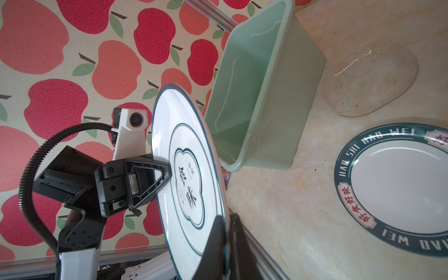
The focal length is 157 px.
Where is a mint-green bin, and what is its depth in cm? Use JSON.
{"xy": [264, 96], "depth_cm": 29.7}
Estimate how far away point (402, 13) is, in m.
0.30
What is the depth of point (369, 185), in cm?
28.4
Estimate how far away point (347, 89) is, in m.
0.35
